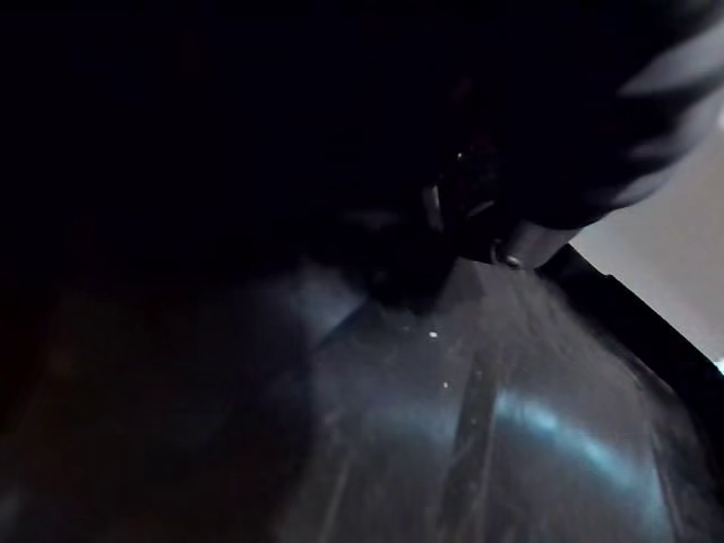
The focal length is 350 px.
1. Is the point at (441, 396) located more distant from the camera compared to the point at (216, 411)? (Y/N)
Y
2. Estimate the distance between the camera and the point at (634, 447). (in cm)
In this image, the depth of the point at (634, 447) is roughly 10.3 cm.
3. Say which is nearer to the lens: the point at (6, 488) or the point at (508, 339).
The point at (6, 488) and the point at (508, 339) differ in depth, and the closer of them is the point at (6, 488).
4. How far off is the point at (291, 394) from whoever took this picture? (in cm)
The point at (291, 394) lies at roughly 6.8 cm from the camera.
